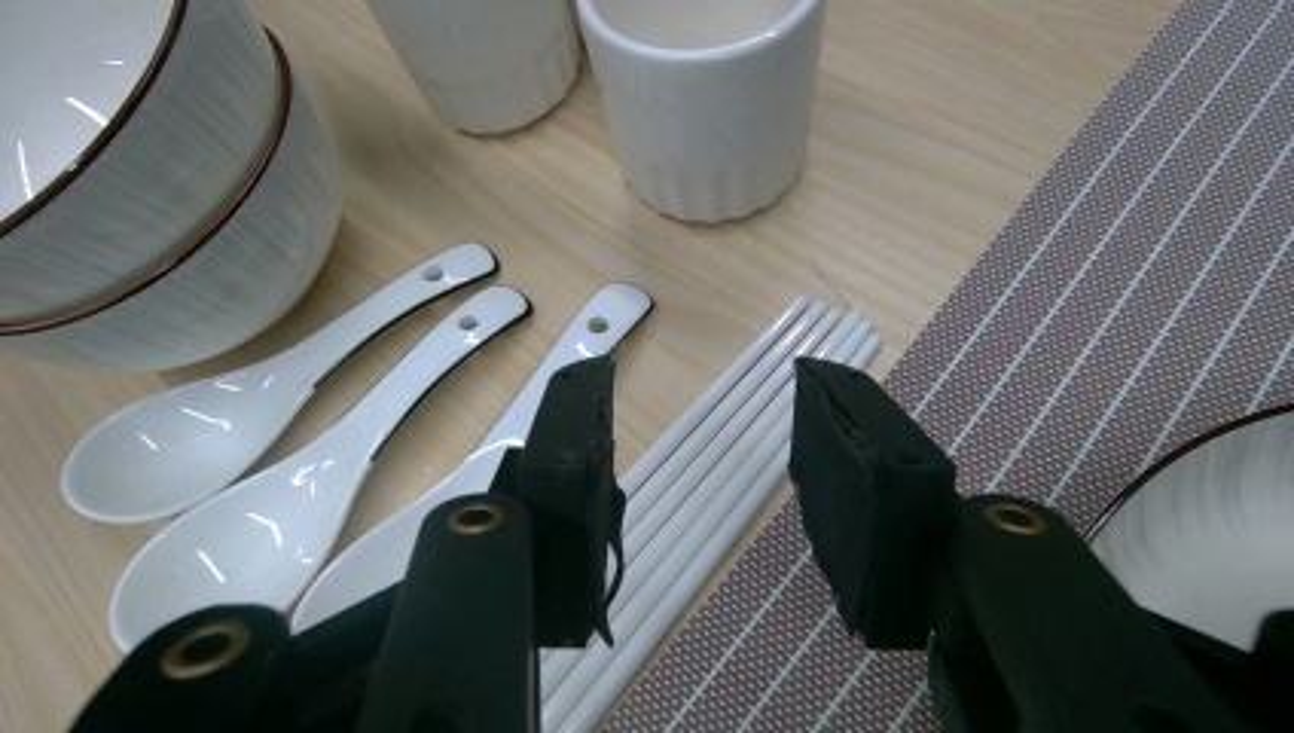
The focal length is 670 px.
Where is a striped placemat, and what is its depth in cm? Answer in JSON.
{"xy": [1106, 343], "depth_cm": 18.1}
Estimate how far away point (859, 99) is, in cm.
22.9
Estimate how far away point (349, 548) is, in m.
0.172
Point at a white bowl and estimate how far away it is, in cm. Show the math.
Location: (230, 282)
Endpoints: (95, 366), (326, 130)
Size in pixels = sqrt((326 - 95)^2 + (366 - 130)^2) = 330 px
Real size: about 8.8 cm
Distance = focal length * real size / size in pixels = 670 * 8.8 / 330 = 17.9 cm
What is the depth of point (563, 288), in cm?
21.3
